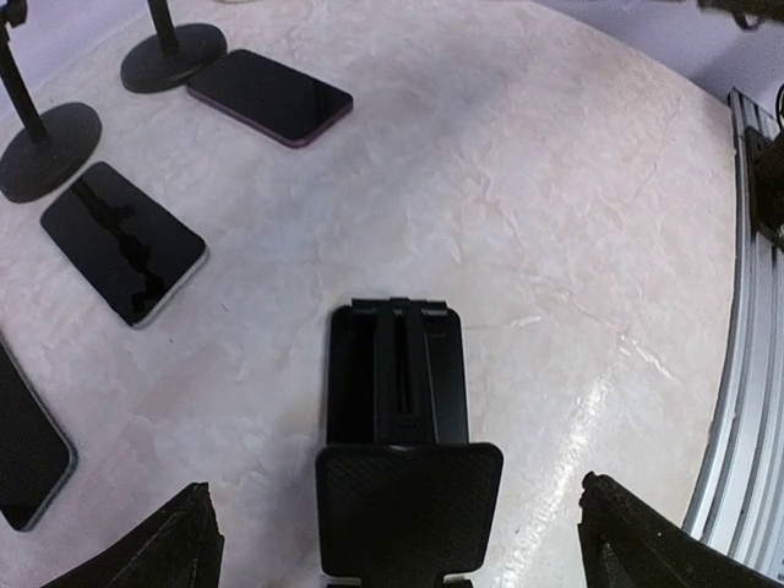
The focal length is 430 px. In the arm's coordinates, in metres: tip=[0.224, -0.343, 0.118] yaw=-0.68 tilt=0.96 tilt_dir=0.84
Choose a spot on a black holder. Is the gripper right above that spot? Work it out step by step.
Black holder: at (404, 484)
Spot straight below the gripper: (387, 510)
Error right in the picture ≈ 0.006 m
Error up in the picture ≈ 0.009 m
Picture right, in the arm's axes = (cos(yaw), sin(yaw)) = (cos(-0.68), sin(-0.68)) = (0.778, -0.629)
Picture up, in the arm's axes = (-sin(yaw), cos(yaw)) = (0.629, 0.778)
Move = error right · picture right + error up · picture up = 0.006 · (0.778, -0.629) + 0.009 · (0.629, 0.778) = (0.010, 0.003) m
New position = tip + move = (0.224, -0.343) + (0.010, 0.003) = (0.234, -0.340) m
Length of the move = √(0.010² + 0.003²) = 0.010 m
Lined up (within 0.02 m)? 0.010 < 0.02, so yes
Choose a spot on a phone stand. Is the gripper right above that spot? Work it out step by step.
Phone stand: at (167, 58)
Spot straight below the gripper: (387, 510)
Error right in the picture ≈ -0.209 m
Error up in the picture ≈ 0.360 m
Picture right, in the arm's axes = (cos(yaw), sin(yaw)) = (cos(-0.68), sin(-0.68)) = (0.778, -0.629)
Picture up, in the arm's axes = (-sin(yaw), cos(yaw)) = (0.629, 0.778)
Move = error right · picture right + error up · picture up = -0.209 · (0.778, -0.629) + 0.360 · (0.629, 0.778) = (0.064, 0.412) m
New position = tip + move = (0.224, -0.343) + (0.064, 0.412) = (0.288, 0.069) m
Length of the move = √(0.064² + 0.412²) = 0.417 m
Lined up (within 0.02 m)? 0.417 ≥ 0.02, so no
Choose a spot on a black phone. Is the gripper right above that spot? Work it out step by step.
Black phone: at (37, 453)
Spot straight below the gripper: (387, 510)
Error right in the picture ≈ -0.197 m
Error up in the picture ≈ 0.007 m
Picture right, in the arm's axes = (cos(yaw), sin(yaw)) = (cos(-0.68), sin(-0.68)) = (0.778, -0.629)
Picture up, in the arm's axes = (-sin(yaw), cos(yaw)) = (0.629, 0.778)
Move = error right · picture right + error up · picture up = -0.197 · (0.778, -0.629) + 0.007 · (0.629, 0.778) = (-0.149, 0.129) m
New position = tip + move = (0.224, -0.343) + (-0.149, 0.129) = (0.075, -0.214) m
Length of the move = √((-0.149)² + 0.129²) = 0.197 m
Lined up (within 0.02 m)? 0.197 ≥ 0.02, so no
